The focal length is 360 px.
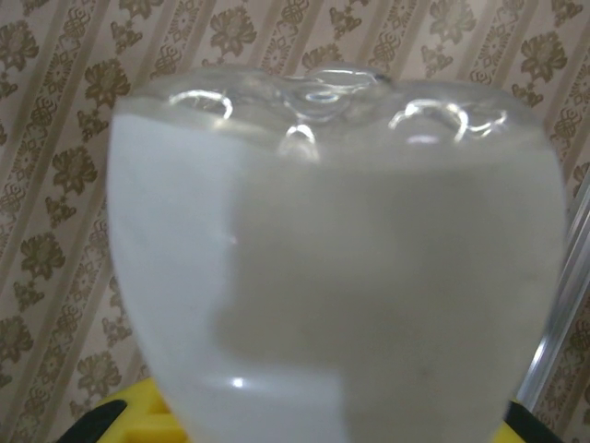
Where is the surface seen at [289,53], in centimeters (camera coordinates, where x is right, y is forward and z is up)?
(-1.1, 51.0, 23.8)

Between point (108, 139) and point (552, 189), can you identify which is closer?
point (552, 189)

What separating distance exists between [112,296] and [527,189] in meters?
0.56

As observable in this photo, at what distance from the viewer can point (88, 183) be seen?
521 millimetres

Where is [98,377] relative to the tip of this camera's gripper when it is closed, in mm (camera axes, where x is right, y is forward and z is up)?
(-299, 439, -197)

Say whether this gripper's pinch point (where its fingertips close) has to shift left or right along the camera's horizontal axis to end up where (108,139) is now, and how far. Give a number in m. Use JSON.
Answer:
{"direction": "left", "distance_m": 0.275}

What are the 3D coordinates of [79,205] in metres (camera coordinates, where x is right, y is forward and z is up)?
(-0.319, 0.522, 0.023)

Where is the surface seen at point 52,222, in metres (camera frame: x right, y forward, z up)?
(-0.361, 0.523, -0.002)

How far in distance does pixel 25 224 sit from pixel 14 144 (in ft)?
0.39

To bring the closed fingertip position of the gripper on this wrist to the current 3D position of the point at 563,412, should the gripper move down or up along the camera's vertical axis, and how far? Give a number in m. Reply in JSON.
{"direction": "down", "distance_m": 0.202}

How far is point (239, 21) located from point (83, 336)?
51.3 centimetres

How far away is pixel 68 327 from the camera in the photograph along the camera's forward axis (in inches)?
20.85

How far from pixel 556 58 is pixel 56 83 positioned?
71.8 centimetres

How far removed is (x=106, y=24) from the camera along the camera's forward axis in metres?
0.51

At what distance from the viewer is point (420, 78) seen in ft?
1.68

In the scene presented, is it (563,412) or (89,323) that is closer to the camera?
(563,412)

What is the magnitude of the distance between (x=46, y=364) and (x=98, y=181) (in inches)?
11.19

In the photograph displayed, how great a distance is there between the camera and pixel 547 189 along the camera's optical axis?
37.4cm

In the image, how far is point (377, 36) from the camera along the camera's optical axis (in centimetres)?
50.9

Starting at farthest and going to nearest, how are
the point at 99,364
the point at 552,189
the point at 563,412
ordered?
the point at 99,364
the point at 563,412
the point at 552,189

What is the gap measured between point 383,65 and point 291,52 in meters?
0.13

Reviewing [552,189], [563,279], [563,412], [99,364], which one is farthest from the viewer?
[99,364]

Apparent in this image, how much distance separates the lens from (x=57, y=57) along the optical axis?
1.678 ft

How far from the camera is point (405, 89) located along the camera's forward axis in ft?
1.68

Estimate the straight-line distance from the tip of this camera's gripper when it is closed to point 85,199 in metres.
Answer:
0.53

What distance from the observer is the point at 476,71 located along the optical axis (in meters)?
0.51
